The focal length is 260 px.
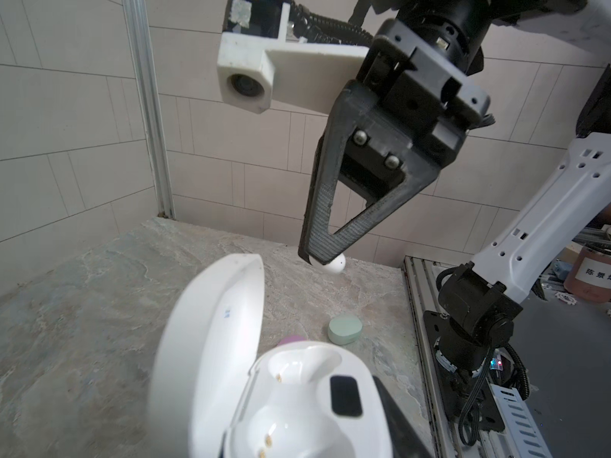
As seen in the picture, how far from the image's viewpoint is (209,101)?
2.194ft

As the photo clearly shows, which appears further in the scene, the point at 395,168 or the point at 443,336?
the point at 443,336

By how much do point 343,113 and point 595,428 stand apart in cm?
52.7

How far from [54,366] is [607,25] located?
2.225 ft

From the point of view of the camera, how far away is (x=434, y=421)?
13.01 inches

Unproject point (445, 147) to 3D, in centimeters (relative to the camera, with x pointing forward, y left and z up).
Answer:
(13.0, -7.1, 3.8)

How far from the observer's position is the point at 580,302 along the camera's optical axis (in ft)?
1.892

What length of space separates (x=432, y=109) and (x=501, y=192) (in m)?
0.610

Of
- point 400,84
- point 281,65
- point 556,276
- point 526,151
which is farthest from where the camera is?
point 556,276

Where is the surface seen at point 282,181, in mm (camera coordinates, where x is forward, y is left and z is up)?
(704, 64, 119)

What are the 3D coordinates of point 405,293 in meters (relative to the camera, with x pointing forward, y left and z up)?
(0.555, -0.221, -0.135)

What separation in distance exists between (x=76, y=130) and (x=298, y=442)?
0.720 meters

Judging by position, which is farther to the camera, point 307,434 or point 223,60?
point 223,60

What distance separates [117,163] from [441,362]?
0.803 m

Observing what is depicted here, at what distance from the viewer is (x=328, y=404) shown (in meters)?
0.068

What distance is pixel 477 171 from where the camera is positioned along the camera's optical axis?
586mm

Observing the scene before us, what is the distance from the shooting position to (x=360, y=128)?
0.137m

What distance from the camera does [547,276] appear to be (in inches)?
25.30

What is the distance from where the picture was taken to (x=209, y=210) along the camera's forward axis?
795 mm

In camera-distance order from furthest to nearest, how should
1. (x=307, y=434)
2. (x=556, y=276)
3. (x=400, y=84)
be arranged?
(x=556, y=276)
(x=400, y=84)
(x=307, y=434)

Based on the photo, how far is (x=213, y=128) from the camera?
0.693 m

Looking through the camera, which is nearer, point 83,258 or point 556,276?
point 83,258

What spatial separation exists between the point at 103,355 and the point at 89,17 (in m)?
0.610
